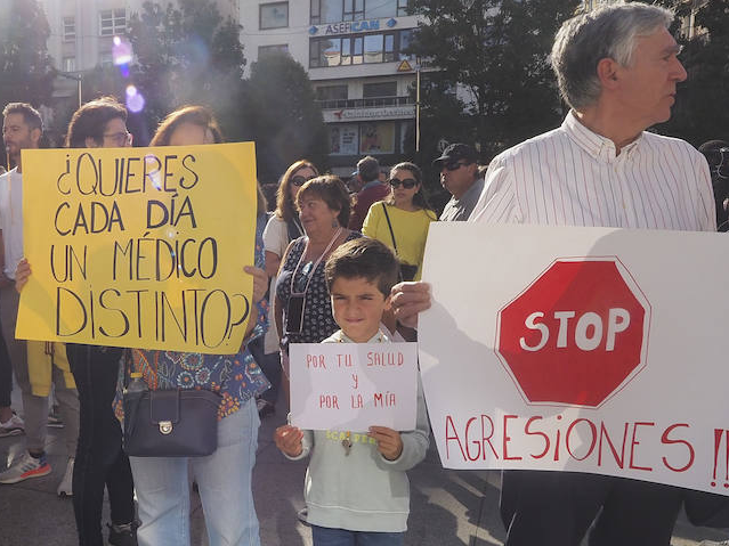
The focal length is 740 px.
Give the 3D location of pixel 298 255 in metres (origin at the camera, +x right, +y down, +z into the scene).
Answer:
(-0.42, -0.10, 4.45)

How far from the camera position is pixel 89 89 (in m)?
34.4

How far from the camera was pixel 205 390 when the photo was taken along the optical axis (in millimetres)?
2491

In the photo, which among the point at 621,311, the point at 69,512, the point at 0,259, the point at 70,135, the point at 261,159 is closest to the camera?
the point at 621,311

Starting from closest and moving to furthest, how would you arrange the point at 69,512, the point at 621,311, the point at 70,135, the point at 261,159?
the point at 621,311, the point at 70,135, the point at 69,512, the point at 261,159

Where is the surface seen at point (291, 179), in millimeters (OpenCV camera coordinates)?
(-597, -730, 5815)

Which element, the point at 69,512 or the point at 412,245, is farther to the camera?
the point at 412,245

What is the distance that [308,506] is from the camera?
2.33 meters

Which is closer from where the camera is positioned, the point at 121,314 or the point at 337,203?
the point at 121,314

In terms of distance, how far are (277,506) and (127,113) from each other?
2.57m

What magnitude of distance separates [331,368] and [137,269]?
0.80m

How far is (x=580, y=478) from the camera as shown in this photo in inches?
92.9

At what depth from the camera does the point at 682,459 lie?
88.6 inches

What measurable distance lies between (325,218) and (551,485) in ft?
7.56

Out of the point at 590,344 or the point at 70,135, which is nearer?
the point at 590,344

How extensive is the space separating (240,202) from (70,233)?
71 centimetres

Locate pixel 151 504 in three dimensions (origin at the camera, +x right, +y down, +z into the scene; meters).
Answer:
(-0.77, 0.84, 2.55)

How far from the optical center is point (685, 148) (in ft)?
8.31

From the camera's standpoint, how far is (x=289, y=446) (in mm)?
2356

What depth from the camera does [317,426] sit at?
234 cm

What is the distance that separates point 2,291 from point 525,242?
160 inches

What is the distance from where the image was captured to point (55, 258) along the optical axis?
266 cm

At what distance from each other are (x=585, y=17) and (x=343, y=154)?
160ft
